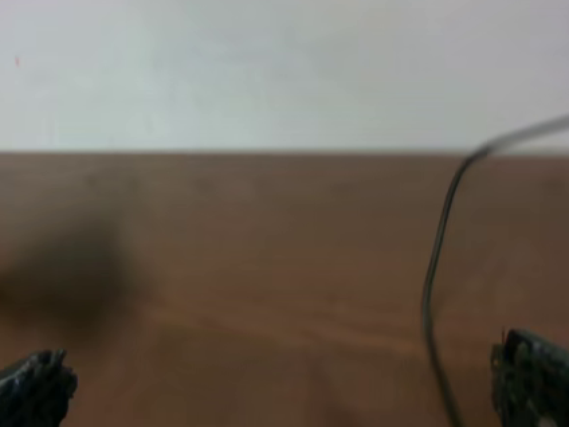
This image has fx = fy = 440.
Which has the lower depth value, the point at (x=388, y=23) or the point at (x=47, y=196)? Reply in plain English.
The point at (x=388, y=23) is in front.
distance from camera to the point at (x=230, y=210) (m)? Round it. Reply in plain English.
It's 0.51 metres away.
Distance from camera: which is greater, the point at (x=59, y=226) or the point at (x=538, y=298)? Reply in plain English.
Farther: the point at (x=59, y=226)
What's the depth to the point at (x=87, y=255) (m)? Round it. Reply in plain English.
0.47 metres or so.
